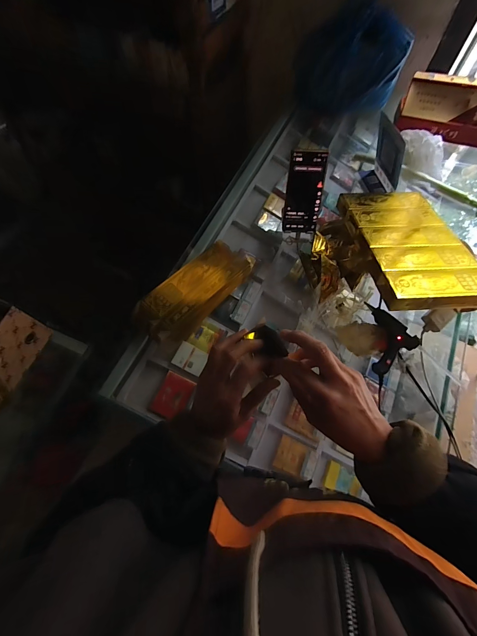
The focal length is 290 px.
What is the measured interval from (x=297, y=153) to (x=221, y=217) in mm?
243

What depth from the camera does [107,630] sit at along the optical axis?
0.634 feet

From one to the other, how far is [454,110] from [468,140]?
89 millimetres

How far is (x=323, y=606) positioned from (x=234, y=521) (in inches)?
4.94

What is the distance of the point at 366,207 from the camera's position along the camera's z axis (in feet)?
2.09

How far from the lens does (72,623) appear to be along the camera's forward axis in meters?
0.19

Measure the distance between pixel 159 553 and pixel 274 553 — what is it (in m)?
0.10

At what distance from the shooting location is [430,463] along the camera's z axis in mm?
290

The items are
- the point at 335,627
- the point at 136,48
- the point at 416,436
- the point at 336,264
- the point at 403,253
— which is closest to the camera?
the point at 335,627

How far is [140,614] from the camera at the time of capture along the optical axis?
203 mm

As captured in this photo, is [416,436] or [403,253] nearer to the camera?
[416,436]

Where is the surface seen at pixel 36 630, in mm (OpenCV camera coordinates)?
(-131, 203, 189)

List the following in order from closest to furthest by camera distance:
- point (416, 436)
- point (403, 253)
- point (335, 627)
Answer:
point (335, 627), point (416, 436), point (403, 253)

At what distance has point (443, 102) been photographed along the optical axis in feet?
2.50

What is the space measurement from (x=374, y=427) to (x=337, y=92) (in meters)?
0.89

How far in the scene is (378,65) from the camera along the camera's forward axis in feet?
2.50

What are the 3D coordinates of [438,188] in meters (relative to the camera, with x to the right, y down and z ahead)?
(0.496, -0.320, 0.721)

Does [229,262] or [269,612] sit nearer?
[269,612]

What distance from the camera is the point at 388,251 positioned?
0.55 m

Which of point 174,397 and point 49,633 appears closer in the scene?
point 49,633

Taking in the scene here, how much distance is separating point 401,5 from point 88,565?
1.30 meters

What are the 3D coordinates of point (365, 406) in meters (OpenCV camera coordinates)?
(0.137, 0.095, 0.312)

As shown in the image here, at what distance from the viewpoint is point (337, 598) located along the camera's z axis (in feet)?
0.60
